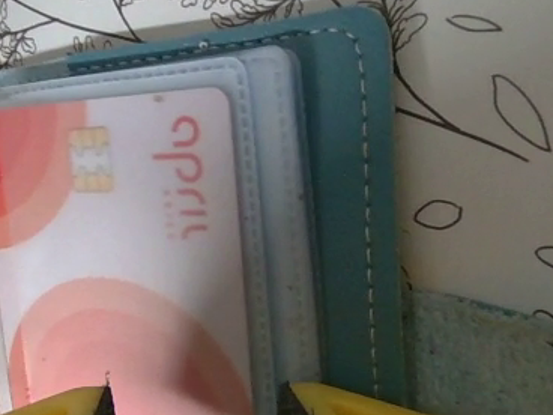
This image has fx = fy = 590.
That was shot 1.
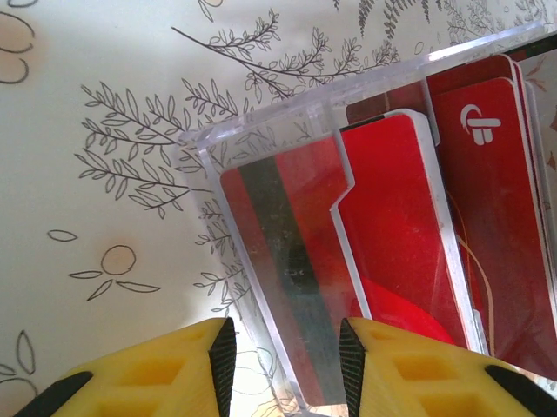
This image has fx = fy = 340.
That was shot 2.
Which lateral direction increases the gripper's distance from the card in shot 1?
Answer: Right
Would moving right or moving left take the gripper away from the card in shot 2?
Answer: Left
